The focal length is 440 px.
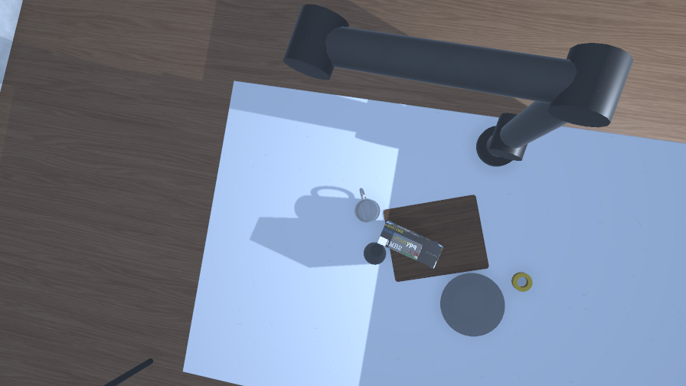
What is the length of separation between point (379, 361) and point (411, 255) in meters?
0.422

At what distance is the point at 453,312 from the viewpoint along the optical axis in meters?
1.388

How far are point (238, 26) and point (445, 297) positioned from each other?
1.623 meters

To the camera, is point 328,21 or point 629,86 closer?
point 328,21

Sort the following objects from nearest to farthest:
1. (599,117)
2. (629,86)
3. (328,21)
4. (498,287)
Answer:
1. (599,117)
2. (328,21)
3. (498,287)
4. (629,86)

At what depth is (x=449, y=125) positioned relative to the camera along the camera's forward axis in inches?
55.85

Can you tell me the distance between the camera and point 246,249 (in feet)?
4.883

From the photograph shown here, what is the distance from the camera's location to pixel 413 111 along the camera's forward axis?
1.435 metres

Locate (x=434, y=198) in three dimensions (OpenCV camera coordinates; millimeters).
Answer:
(291, 18, 1416)

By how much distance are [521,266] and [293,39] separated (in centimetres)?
99.5

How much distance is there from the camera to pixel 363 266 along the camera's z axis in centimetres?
143.6

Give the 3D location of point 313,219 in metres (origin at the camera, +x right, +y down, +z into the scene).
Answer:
(-0.097, 0.087, 1.463)

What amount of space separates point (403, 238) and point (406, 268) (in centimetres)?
22.4

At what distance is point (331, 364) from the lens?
56.54 inches

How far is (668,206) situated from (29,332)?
281.0 centimetres

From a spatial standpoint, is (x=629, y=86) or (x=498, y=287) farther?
(x=629, y=86)

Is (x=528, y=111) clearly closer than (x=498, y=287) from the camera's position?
Yes

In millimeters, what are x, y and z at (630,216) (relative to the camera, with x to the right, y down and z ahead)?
(866, 70, 1339)

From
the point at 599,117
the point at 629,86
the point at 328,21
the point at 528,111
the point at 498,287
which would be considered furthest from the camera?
the point at 629,86

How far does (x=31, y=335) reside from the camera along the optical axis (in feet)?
7.408

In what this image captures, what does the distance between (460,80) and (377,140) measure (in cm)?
70.7

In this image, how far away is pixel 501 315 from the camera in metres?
1.355

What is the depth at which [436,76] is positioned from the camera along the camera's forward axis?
2.472 feet
